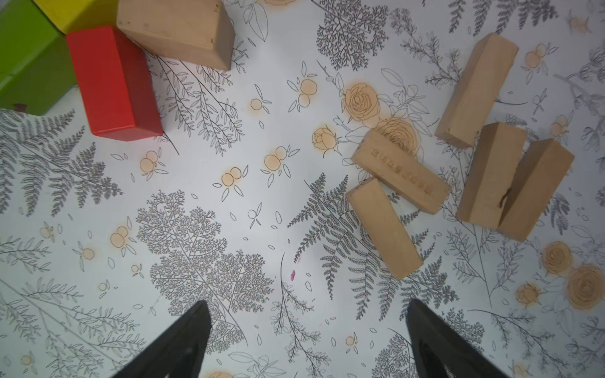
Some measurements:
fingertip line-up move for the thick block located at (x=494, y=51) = 14.1 cm to the right, 10.4 cm up.
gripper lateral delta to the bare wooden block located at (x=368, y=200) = 4.7 cm to the right.
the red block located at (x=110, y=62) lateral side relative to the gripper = Left.
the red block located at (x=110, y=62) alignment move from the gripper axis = 12.7 cm to the left, 9.6 cm up.
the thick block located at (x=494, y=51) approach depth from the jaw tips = 12.5 cm.
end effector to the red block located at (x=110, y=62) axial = 9.2 cm.
